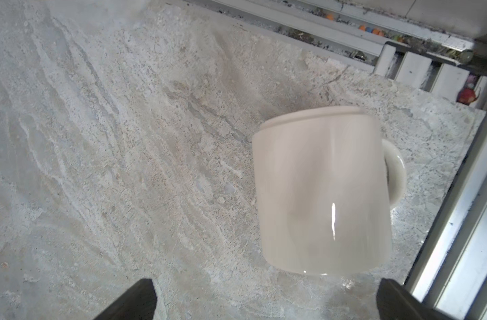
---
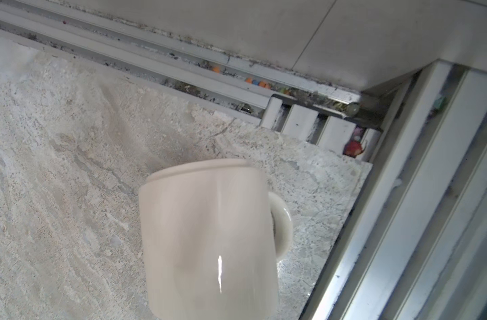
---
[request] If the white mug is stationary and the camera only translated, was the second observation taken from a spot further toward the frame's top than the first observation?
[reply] yes
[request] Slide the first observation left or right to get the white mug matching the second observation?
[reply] left
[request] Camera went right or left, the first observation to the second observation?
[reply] right
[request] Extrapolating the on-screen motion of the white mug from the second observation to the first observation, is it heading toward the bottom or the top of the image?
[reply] the top
